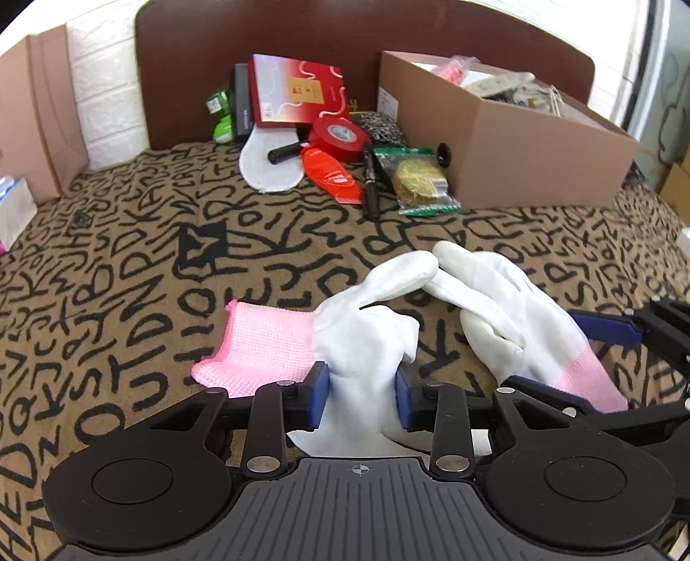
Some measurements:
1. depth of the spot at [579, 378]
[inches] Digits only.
5.9
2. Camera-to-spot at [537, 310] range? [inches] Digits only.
6.8
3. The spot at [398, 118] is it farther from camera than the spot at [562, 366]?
yes
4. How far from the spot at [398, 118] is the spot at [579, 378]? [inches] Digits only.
14.5
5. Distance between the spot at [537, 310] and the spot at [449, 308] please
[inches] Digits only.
2.3
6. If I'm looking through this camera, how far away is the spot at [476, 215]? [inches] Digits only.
11.8
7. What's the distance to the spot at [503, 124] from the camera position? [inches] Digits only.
9.2
